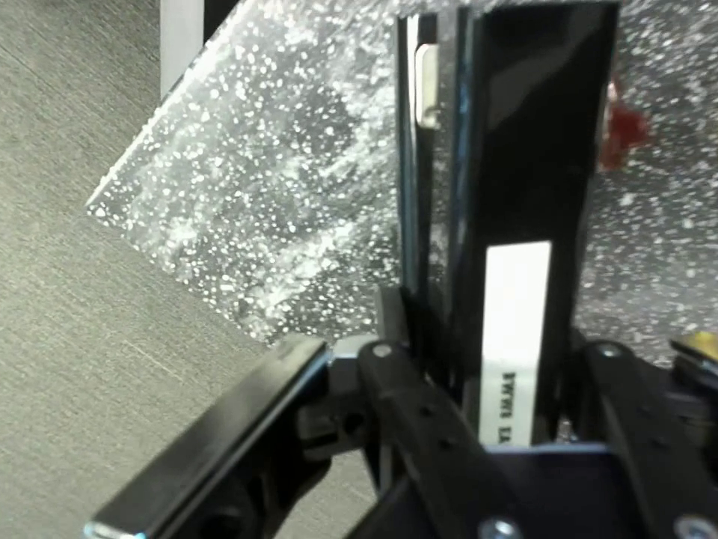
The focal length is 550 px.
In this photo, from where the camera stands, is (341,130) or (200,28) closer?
(341,130)

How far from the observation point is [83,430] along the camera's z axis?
1263mm

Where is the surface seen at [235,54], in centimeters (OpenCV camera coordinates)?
(-4.8, -8.3, 21.4)

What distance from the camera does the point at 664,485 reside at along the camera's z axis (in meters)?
0.075

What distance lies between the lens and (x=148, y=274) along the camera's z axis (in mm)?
1149

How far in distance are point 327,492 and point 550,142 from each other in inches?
53.79

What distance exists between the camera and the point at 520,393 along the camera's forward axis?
0.123 metres

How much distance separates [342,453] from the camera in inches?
4.74

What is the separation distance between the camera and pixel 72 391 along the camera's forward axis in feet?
4.027

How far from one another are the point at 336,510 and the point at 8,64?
117.0cm

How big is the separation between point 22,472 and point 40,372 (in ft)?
0.903

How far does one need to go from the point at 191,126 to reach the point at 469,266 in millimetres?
157

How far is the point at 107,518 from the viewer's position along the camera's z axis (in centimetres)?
7.5

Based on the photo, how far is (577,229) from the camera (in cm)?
10.5

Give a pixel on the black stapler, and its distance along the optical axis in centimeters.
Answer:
[539,150], 9.8 centimeters

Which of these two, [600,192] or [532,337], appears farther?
[600,192]

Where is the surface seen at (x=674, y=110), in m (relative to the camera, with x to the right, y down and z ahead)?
(0.129, -0.065, 0.222)

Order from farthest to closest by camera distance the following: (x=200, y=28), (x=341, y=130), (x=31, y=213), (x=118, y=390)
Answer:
(x=118, y=390) > (x=31, y=213) > (x=200, y=28) > (x=341, y=130)
